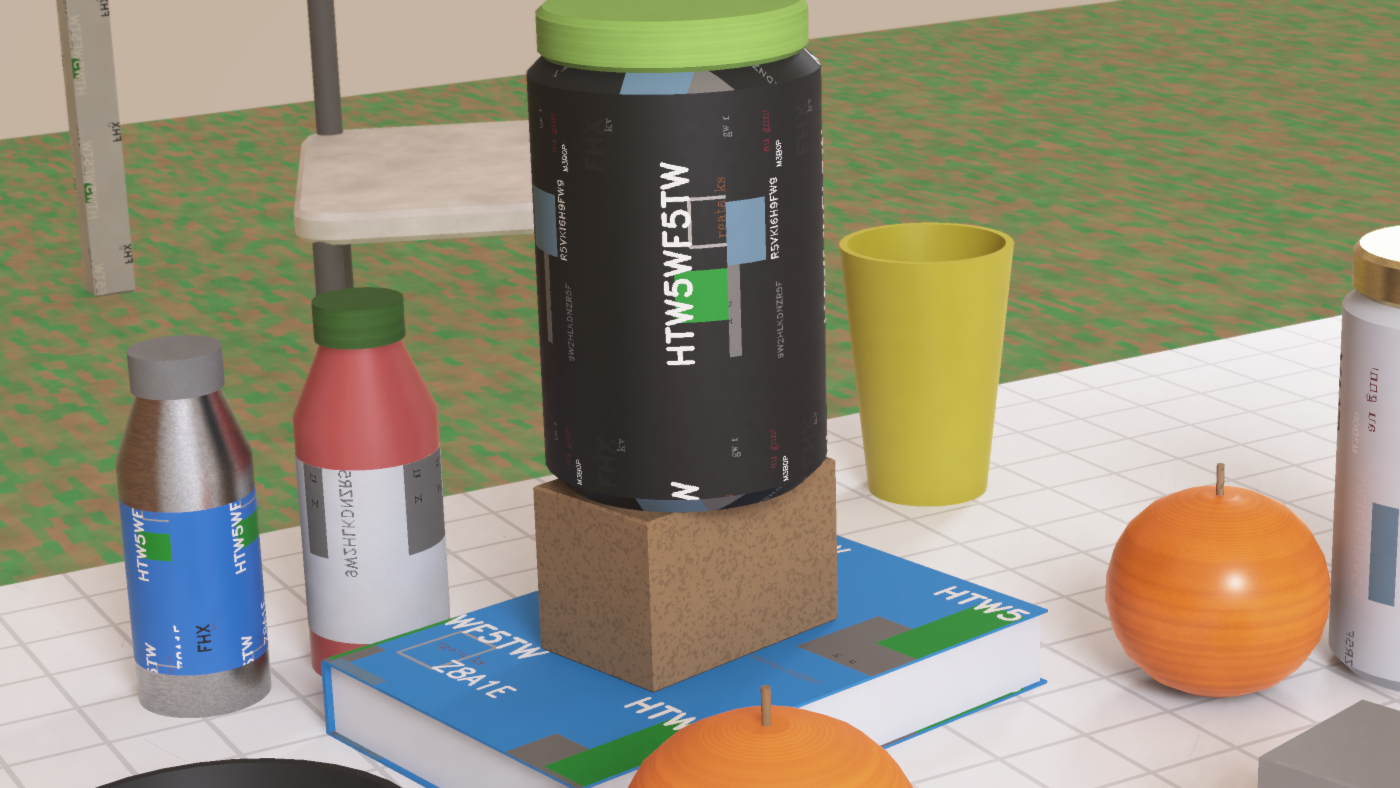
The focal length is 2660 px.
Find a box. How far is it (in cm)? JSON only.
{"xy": [682, 579], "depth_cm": 80.8}
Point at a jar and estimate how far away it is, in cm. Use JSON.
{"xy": [679, 249], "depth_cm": 77.2}
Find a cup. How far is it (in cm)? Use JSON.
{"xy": [927, 355], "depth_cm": 101.9}
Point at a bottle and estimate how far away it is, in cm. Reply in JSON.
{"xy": [190, 535], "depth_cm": 84.9}
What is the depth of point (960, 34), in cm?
614.8
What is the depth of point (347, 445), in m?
0.864
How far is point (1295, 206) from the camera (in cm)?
439.5
